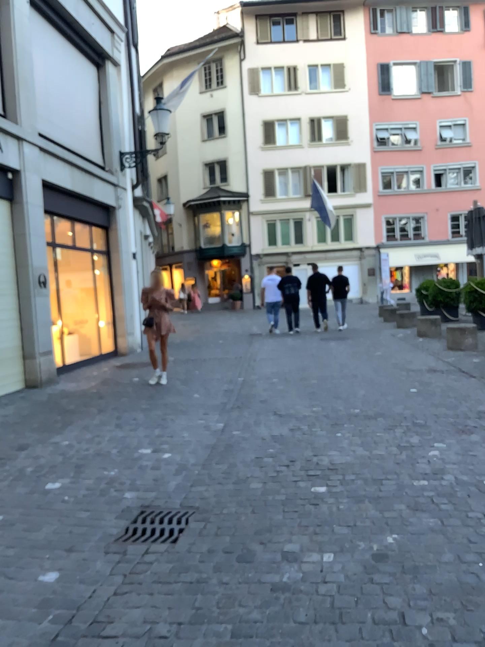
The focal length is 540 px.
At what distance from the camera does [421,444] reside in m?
4.21

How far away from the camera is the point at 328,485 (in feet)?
11.6

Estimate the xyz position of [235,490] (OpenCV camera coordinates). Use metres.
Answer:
(-0.04, 1.15, 3.58)

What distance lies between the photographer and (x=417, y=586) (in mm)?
2297

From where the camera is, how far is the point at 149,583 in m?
2.49

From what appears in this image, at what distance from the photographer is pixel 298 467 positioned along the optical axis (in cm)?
391

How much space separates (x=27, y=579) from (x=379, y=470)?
2281mm

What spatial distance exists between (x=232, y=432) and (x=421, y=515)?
87.1 inches

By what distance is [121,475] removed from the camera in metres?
4.01

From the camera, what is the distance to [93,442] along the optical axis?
484 centimetres

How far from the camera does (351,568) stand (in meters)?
2.47

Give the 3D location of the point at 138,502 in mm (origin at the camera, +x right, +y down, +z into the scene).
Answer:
(-659, 1199, 3486)

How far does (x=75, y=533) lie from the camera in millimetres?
3088

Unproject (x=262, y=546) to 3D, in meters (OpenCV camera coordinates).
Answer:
(0.11, 1.17, 2.76)

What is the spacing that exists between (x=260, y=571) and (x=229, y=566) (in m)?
0.16
